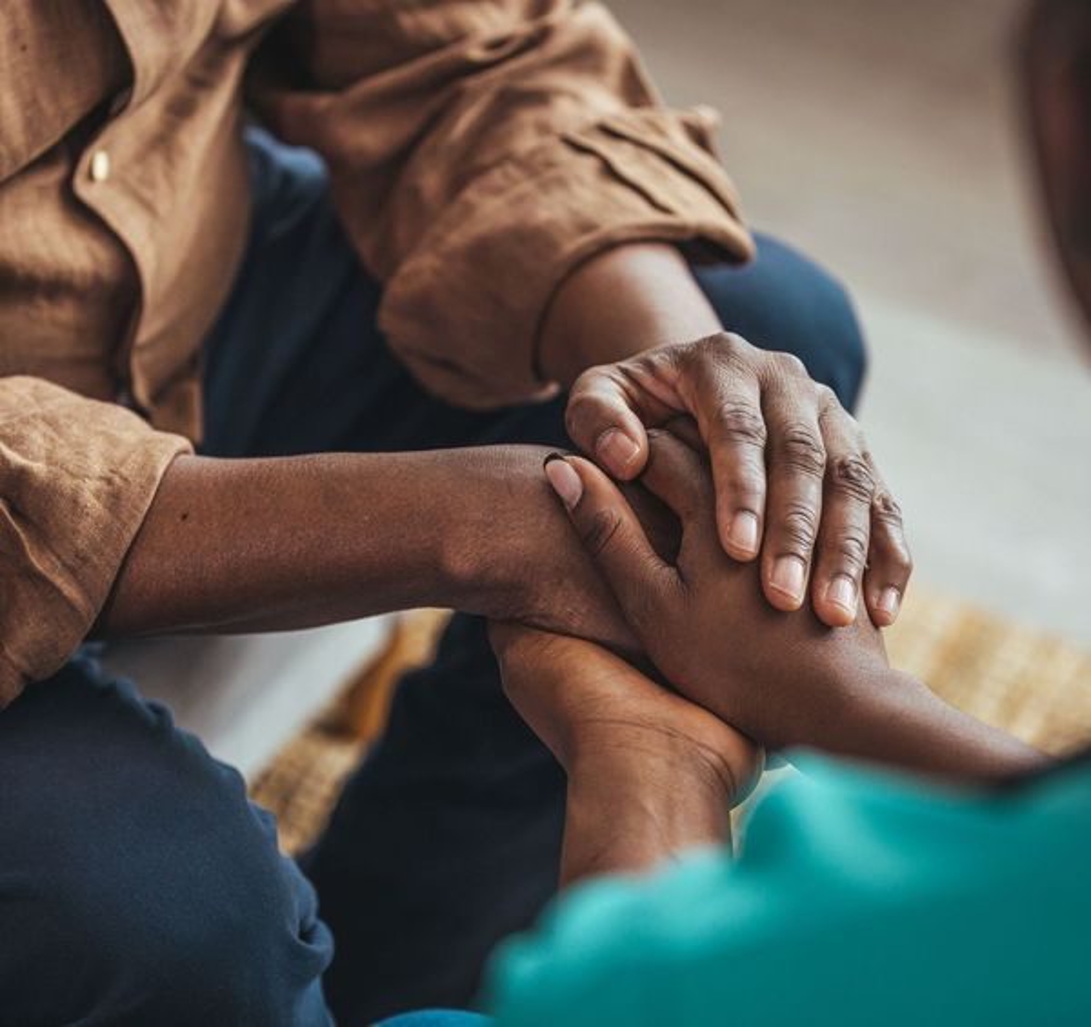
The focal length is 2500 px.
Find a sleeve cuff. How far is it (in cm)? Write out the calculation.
Location: (544, 242)
Edges: (399, 351), (708, 133)
Span in the image = √((708 - 399)² + (351 - 133)²) = 378 px
Real span ≈ 14.0 cm
Depth = focal length × real span / span in the image = 2500 × 14.0 / 378 = 92.6 cm
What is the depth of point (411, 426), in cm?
98.2
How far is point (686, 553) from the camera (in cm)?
78.0
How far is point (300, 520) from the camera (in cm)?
79.5
